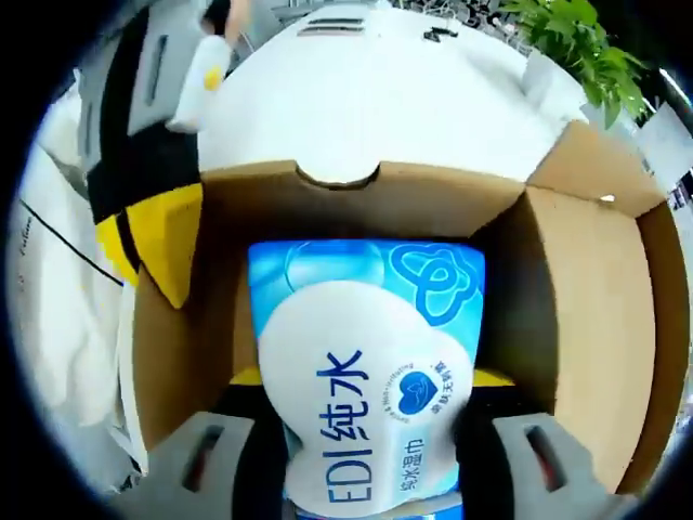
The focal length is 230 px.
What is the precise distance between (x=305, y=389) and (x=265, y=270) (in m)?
0.041

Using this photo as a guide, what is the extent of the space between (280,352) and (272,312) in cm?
1.3

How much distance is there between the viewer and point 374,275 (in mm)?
73

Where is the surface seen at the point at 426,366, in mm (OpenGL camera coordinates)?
(20, -34, -68)

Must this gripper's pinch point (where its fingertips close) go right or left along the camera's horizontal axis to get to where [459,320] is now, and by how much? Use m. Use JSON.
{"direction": "right", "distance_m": 0.023}

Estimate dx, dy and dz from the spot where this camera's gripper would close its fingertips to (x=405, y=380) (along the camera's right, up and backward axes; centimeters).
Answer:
(0.2, 1.8, 6.1)

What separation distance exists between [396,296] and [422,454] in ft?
0.212

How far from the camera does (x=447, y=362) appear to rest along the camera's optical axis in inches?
2.76

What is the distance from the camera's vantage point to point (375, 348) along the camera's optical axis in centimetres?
6.6

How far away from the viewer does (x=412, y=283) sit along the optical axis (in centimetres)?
7.3

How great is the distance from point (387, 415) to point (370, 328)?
3.1 cm

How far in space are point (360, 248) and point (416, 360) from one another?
41 mm

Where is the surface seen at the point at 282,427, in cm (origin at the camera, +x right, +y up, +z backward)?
(-3.0, -5.9, -6.3)

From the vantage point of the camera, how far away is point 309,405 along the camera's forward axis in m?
0.061

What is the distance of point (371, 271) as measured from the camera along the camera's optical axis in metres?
0.073

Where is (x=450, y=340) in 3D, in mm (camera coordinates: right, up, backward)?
(30, -27, -73)

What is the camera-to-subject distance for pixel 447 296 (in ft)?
0.245

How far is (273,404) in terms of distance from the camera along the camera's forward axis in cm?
6.1

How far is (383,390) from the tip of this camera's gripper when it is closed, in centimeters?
6.5

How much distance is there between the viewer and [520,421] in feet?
0.154

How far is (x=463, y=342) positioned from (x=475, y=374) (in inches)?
1.13
